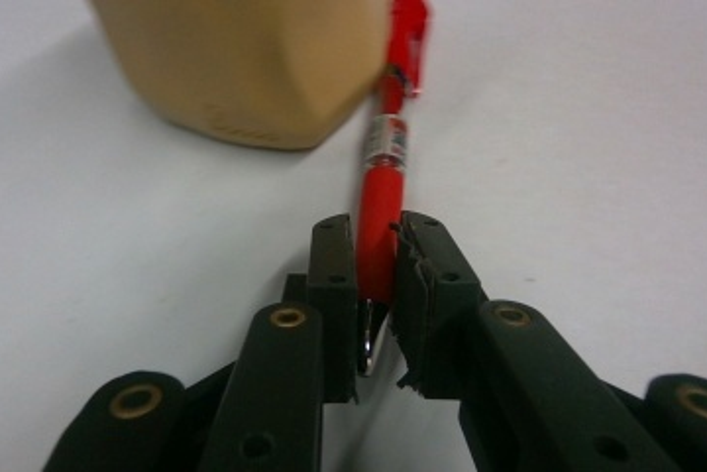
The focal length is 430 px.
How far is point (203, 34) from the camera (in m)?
0.10
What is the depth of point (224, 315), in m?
0.11
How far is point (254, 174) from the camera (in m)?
0.13
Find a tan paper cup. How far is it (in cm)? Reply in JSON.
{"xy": [240, 67], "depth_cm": 10.3}
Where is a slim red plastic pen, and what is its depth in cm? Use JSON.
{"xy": [380, 197], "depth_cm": 9.9}
